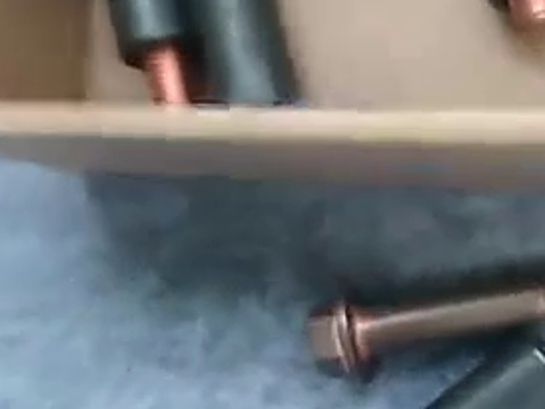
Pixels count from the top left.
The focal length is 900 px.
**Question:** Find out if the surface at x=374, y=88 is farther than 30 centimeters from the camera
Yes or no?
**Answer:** No.

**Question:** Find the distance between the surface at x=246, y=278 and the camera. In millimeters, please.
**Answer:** It's 199 millimeters away.

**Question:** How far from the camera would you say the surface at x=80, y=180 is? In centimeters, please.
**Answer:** The surface at x=80, y=180 sits about 21.9 centimeters away.

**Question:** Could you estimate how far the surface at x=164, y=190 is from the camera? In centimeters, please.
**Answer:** Roughly 21.0 centimeters from the viewpoint.

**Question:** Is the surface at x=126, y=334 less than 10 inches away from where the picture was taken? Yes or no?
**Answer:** Yes.

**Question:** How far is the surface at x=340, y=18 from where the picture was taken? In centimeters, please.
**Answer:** I'd say 19.6 centimeters.

